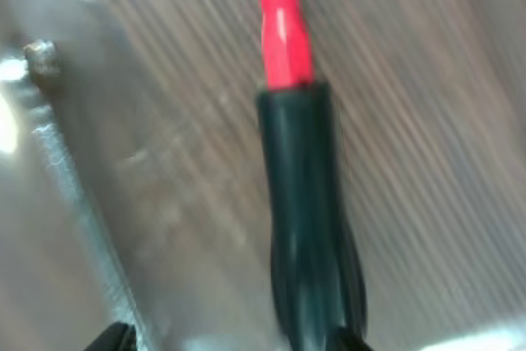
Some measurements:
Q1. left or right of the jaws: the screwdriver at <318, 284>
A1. right

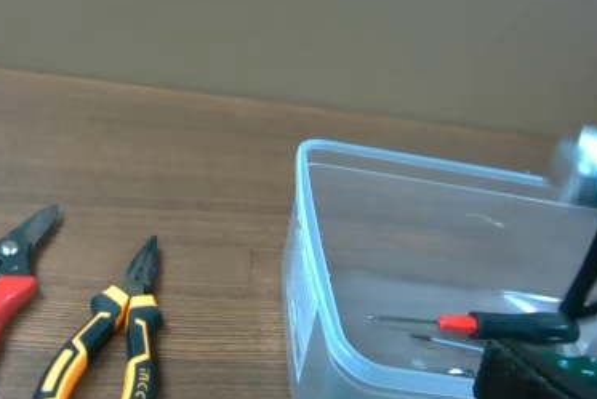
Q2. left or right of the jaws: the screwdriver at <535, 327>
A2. right

